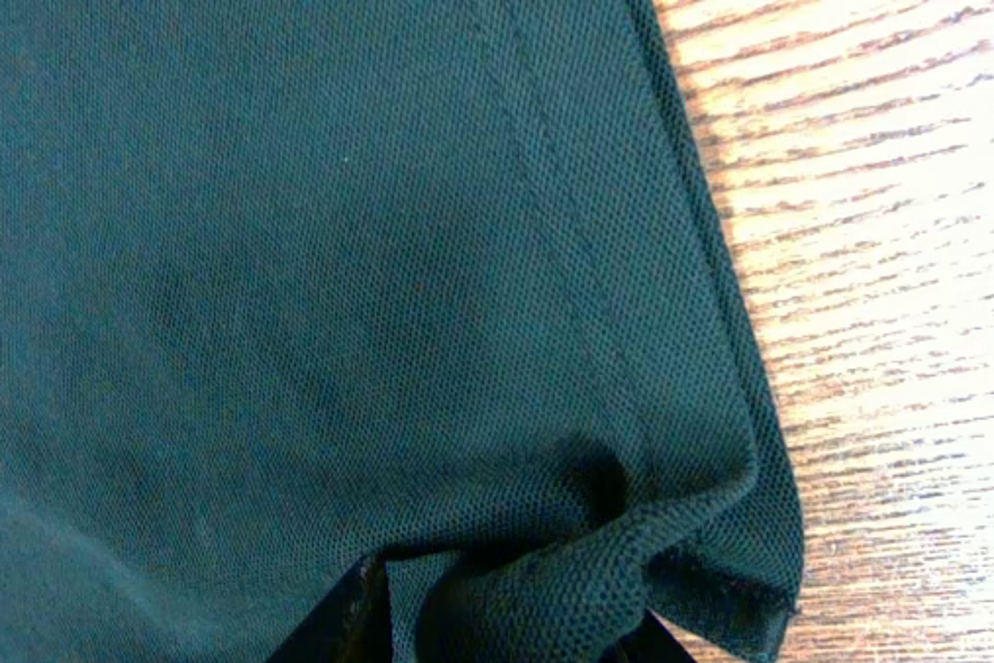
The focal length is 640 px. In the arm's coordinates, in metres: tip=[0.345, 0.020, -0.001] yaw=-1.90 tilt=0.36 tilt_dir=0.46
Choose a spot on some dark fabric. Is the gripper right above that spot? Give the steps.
Dark fabric: at (308, 314)
Where the gripper would land: (490, 584)
Gap right in the image ≈ -0.035 m
Gap up in the image ≈ 0.039 m
Image right, in the arm's axes = (cos(yaw), sin(yaw)) = (cos(-1.90), sin(-1.90)) = (-0.323, -0.946)
Image up, in the arm's axes = (-sin(yaw), cos(yaw)) = (0.946, -0.323)
Move = gap right · image right + gap up · image up = -0.035 · (-0.323, -0.946) + 0.039 · (0.946, -0.323) = (0.048, 0.021) m
Target = tip + move = (0.345, 0.020) + (0.048, 0.021) = (0.393, 0.041) m
Length of the move = √(0.048² + 0.021²) = 0.052 m
Lined up (within 0.02 m)? 0.052 ≥ 0.02, so no
